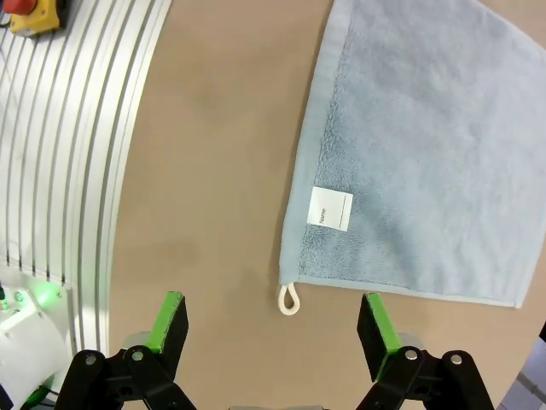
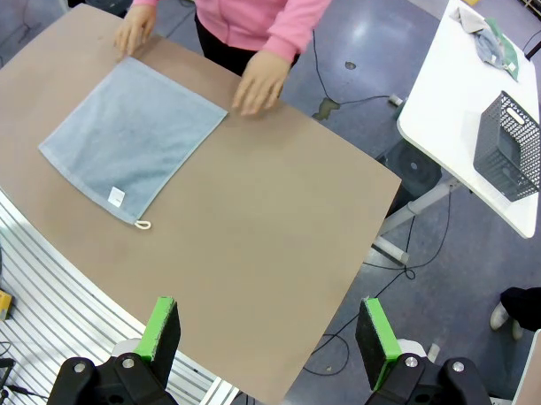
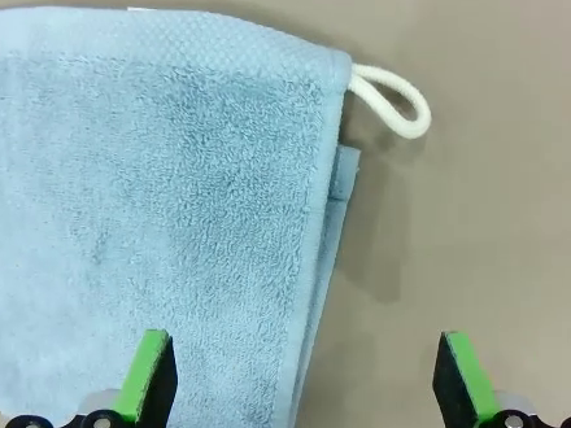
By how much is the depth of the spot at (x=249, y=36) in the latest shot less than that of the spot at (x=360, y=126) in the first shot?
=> 9.6 centimeters
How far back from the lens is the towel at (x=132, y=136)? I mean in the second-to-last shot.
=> 67.9 centimeters
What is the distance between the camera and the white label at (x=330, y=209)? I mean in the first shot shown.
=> 25.1 centimeters
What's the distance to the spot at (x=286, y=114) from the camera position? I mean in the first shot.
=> 23.5 centimeters
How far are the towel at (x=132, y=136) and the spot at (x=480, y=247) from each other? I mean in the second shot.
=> 202.5 centimeters
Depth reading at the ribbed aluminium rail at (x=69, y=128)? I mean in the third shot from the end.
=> 33.9 centimeters
